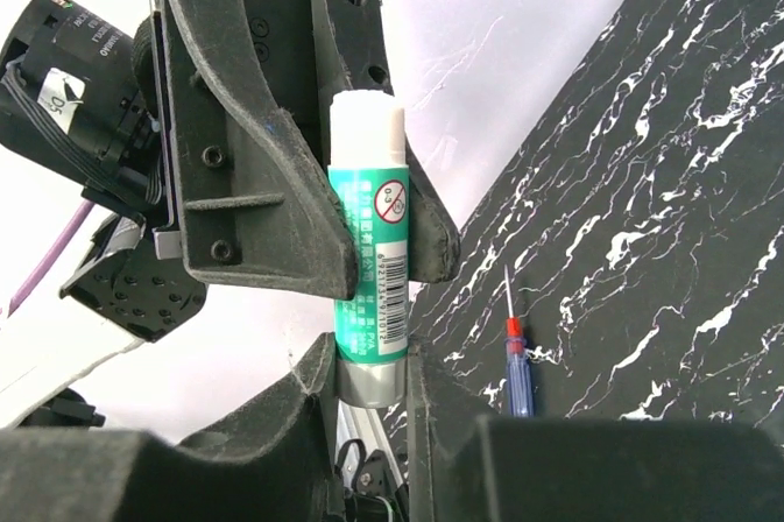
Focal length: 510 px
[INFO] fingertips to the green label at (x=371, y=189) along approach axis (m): 0.007
